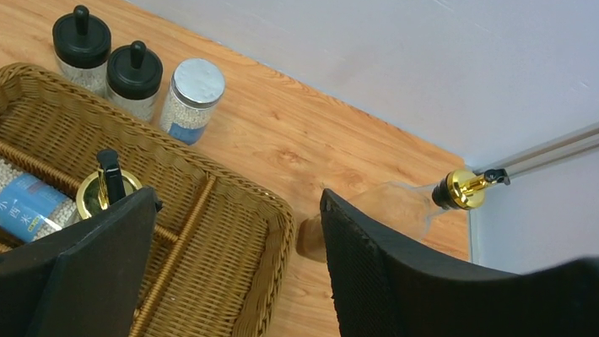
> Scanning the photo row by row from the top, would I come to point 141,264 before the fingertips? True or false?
false
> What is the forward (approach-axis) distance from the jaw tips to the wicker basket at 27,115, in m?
0.239 metres
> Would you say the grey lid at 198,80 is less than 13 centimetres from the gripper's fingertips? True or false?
false
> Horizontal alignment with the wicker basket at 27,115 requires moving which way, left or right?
left
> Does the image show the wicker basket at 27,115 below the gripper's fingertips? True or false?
false
